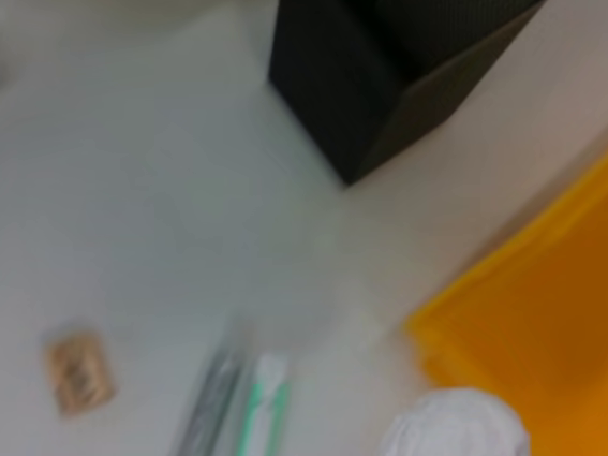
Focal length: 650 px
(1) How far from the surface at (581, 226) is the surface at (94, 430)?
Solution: About 26.8 cm.
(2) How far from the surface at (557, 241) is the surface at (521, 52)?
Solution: About 11.4 cm.
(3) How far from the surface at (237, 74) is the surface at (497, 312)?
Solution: About 18.6 cm.
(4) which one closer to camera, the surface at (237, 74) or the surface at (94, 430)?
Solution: The surface at (94, 430).
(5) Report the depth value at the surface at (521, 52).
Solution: About 38.0 cm.
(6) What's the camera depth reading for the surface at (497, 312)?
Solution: About 33.5 cm.
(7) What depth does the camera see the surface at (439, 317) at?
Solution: About 33.0 cm.
